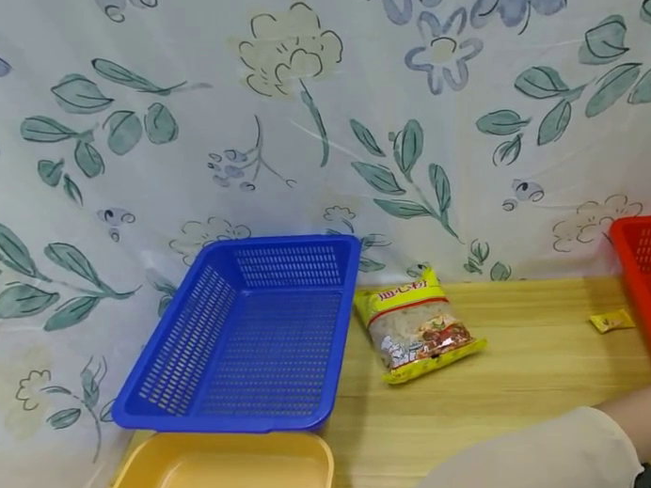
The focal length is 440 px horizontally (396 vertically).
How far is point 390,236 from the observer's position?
678 mm

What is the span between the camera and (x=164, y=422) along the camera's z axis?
1.730 ft

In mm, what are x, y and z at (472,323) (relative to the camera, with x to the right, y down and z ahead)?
(215, 130, 619)

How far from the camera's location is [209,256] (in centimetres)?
74.1

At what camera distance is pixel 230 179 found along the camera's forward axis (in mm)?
657

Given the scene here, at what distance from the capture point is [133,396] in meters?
0.556

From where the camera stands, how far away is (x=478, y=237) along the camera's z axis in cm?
63.2

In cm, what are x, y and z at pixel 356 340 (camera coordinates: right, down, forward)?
(4.7, 16.1, 65.4)

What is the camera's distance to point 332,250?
28.23 inches

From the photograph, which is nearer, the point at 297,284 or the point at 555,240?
the point at 555,240

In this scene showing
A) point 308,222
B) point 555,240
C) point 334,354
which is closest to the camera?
point 334,354

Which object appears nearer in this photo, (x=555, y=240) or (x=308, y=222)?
(x=555, y=240)

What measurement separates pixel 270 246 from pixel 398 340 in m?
0.284

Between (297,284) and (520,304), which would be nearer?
(520,304)

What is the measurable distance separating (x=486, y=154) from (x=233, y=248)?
1.424 feet

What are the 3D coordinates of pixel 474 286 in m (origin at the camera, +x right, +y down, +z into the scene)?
(0.239, 0.075, 0.684)

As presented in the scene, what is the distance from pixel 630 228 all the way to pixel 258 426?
1.891 feet

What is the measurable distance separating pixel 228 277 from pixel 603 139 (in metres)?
0.598

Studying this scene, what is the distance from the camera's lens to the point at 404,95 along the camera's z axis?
1.676 feet

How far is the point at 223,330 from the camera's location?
0.727 metres

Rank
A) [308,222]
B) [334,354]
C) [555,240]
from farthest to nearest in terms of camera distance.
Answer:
[308,222] → [555,240] → [334,354]

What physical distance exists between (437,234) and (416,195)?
0.273ft

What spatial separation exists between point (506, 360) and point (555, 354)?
6.7 cm
